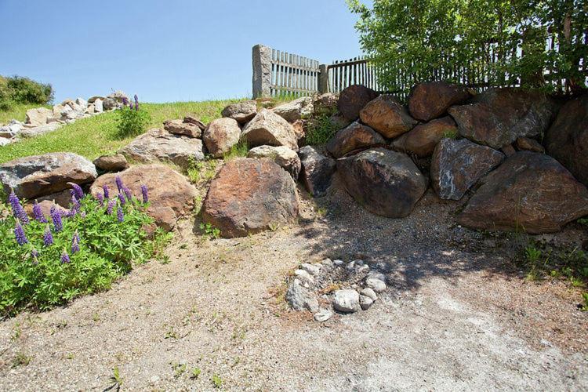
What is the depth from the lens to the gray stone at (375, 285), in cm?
376.0
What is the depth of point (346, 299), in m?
3.477
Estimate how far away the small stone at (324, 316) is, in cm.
337.5
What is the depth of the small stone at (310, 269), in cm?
410.2
